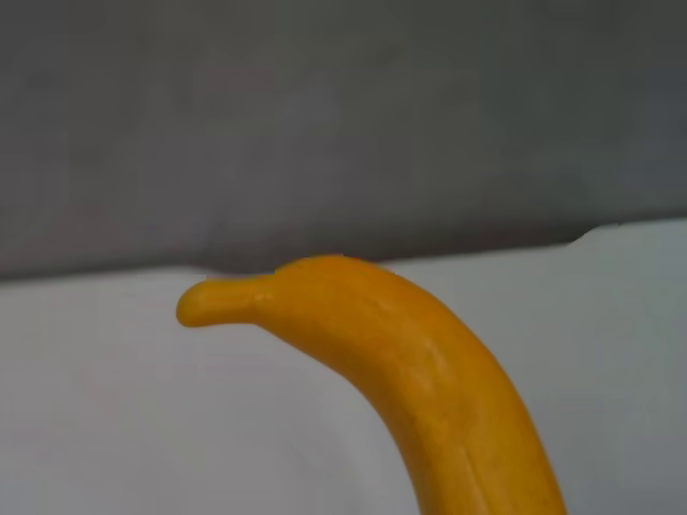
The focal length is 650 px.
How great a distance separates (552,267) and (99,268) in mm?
420

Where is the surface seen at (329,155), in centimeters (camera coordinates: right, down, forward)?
(-0.6, -9.1, 56.4)

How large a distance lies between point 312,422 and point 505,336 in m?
0.188

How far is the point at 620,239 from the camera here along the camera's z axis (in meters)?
0.683

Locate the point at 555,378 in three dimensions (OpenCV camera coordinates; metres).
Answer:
(0.170, 0.092, 0.511)

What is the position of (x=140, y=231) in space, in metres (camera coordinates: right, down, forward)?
(-0.169, -0.025, 0.565)

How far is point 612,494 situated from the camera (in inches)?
16.69

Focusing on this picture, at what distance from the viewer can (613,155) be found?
647mm

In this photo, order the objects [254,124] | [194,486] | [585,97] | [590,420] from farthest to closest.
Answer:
[585,97] > [254,124] > [590,420] > [194,486]

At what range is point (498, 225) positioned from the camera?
66.5 cm

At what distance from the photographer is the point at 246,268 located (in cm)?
62.4

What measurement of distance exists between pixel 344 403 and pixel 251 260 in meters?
0.197

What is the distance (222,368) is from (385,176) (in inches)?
8.93

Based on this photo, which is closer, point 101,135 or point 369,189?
point 101,135

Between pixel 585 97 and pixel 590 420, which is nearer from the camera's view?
pixel 590 420

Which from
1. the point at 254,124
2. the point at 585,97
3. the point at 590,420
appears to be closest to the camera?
the point at 590,420

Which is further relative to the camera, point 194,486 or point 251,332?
point 251,332

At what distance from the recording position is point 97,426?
451mm

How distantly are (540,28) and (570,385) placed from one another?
29.2 cm

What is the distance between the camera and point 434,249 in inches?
25.65

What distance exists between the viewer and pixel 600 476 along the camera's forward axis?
43.5cm

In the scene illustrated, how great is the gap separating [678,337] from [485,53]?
28.9cm

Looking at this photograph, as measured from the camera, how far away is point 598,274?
24.64 inches
